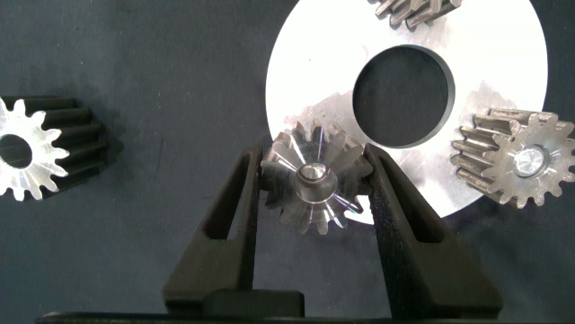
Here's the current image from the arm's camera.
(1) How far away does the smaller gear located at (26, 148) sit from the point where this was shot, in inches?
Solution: It's roughly 5.4 inches from the lens.
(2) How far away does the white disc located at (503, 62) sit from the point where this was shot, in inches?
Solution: It's roughly 5.5 inches from the lens.
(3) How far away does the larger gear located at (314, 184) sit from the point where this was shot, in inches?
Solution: It's roughly 4.3 inches from the lens.
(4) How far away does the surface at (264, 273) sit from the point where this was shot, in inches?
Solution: It's roughly 6.9 inches from the lens.
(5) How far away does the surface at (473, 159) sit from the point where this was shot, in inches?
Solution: It's roughly 5.3 inches from the lens.
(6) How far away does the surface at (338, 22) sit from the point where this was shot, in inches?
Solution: It's roughly 5.4 inches from the lens.
